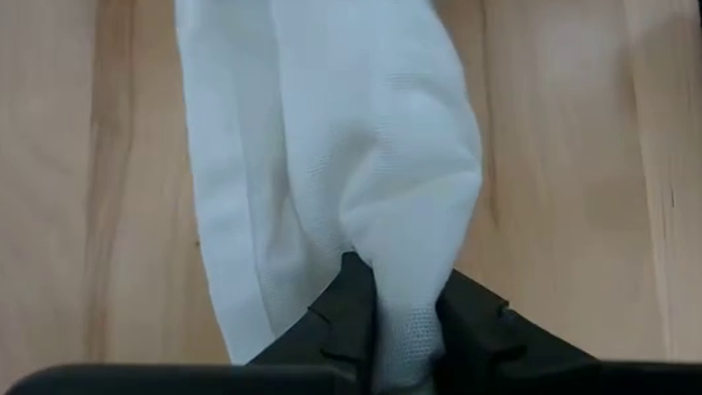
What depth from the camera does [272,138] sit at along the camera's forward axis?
0.112 metres

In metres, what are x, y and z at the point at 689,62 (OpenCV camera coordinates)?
(0.141, -0.056, 0.177)

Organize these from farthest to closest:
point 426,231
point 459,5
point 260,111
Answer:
1. point 459,5
2. point 260,111
3. point 426,231

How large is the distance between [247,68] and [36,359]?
86 mm

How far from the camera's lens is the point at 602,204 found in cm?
15.3

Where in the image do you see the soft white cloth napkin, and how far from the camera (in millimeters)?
[368,151], 100 millimeters

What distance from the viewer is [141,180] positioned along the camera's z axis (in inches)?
4.11

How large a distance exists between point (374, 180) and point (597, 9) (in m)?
0.133

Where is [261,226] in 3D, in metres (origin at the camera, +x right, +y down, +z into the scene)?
(-0.022, 0.007, 0.106)

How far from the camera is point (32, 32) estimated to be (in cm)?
10.4

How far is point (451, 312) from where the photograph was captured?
0.241 ft

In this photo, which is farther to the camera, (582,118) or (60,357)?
(582,118)

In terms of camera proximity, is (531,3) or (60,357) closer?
(60,357)

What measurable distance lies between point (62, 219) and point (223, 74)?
0.172 feet

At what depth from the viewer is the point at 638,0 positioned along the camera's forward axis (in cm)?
17.3

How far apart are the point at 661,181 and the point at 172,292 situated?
177 millimetres

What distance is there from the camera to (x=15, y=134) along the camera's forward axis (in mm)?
100

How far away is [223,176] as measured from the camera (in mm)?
107
